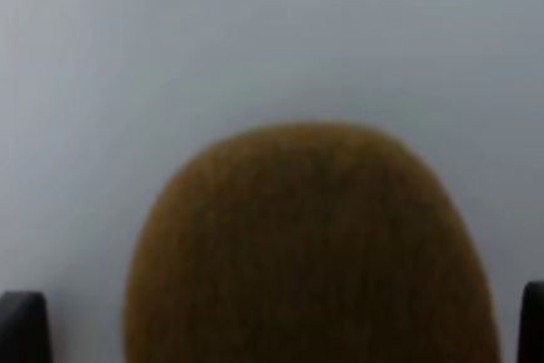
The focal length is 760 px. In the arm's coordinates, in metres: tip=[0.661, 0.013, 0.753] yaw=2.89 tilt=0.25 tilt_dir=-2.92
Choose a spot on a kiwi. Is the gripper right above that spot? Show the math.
Kiwi: at (299, 256)
Going straight down, the gripper lands at: (289, 328)
Gap right in the image ≈ -0.002 m
Gap up in the image ≈ 0.018 m
Image right, in the arm's axes = (cos(yaw), sin(yaw)) = (cos(2.89), sin(2.89)) = (-0.969, 0.249)
Image up, in the arm's axes = (-sin(yaw), cos(yaw)) = (-0.249, -0.969)
Move = gap right × image right + gap up × image up = -0.002 × (-0.969, 0.249) + 0.018 × (-0.249, -0.969) = (-0.003, -0.018) m
Target = tip + move = (0.661, 0.013) + (-0.003, -0.018) = (0.658, -0.005) m
Distance to move = √((-0.003)² + (-0.018)²) = 0.018 m
Lined up (within 0.02 m)? 0.018 < 0.02, so yes
